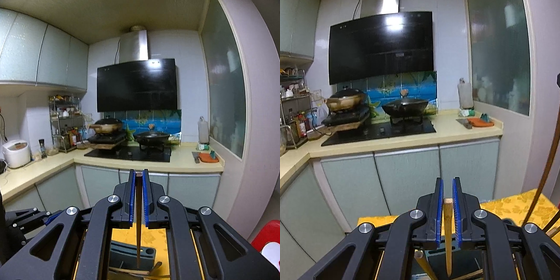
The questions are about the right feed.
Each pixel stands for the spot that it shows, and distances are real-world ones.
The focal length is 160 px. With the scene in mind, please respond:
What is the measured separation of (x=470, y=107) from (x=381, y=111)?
0.750 metres

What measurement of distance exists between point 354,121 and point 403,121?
1.181 ft

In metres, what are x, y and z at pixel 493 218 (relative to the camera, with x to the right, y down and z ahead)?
(0.035, 0.039, 0.067)

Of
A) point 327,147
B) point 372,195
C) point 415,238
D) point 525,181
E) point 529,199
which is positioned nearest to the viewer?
point 415,238

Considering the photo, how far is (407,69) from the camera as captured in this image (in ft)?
3.743

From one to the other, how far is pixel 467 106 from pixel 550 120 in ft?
2.430

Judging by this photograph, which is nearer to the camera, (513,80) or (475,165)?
(513,80)

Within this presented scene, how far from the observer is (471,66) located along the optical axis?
1255mm

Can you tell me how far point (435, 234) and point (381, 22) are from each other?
1360mm

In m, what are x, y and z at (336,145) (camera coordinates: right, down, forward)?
(-0.510, 0.028, 0.890)

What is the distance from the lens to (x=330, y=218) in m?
0.945

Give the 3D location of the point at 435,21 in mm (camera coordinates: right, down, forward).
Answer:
(89, -1031, 1126)

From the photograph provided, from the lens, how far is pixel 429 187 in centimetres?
96.7

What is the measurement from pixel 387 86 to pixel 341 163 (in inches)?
28.82

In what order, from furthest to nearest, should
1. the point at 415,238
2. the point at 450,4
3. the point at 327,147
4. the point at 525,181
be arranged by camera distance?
1. the point at 450,4
2. the point at 327,147
3. the point at 525,181
4. the point at 415,238

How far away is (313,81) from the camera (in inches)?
46.65

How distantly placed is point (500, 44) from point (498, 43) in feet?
0.087

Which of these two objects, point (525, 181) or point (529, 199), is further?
point (525, 181)

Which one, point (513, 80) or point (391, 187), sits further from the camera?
point (391, 187)

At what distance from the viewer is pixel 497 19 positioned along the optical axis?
2.294 ft

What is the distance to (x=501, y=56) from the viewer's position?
76.7cm

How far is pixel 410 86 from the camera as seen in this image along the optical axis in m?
1.301

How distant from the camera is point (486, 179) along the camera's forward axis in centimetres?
99.3
